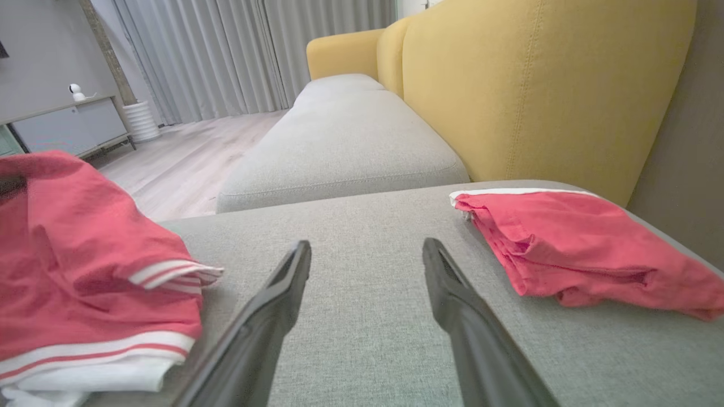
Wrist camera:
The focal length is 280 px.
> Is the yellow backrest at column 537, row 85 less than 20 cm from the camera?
nope
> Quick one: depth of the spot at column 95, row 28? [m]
2.38
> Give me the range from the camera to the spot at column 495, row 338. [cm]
7
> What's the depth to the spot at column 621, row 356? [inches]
7
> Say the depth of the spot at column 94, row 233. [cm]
21
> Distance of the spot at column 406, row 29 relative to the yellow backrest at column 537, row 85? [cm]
116
